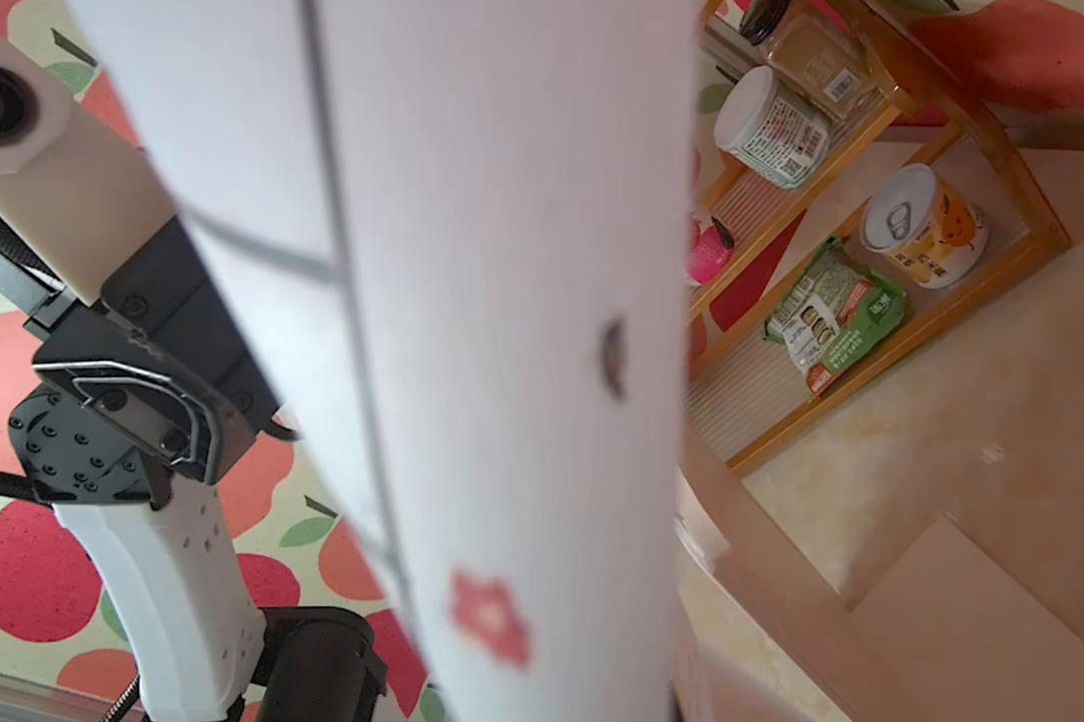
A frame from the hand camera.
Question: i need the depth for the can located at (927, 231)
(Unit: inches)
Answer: 20.5

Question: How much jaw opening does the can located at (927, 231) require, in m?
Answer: 0.091

